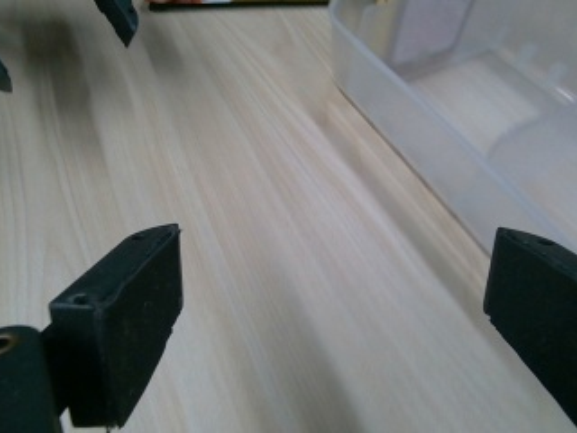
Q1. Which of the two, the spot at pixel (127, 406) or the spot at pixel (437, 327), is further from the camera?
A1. spot at pixel (437, 327)

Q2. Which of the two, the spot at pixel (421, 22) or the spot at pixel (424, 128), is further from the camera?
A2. spot at pixel (421, 22)

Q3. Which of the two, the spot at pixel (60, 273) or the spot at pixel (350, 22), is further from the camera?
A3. spot at pixel (350, 22)

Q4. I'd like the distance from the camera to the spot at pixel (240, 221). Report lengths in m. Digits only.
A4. 0.209

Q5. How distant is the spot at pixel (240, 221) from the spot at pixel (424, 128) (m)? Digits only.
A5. 0.104

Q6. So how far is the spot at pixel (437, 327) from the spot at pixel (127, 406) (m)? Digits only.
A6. 0.144

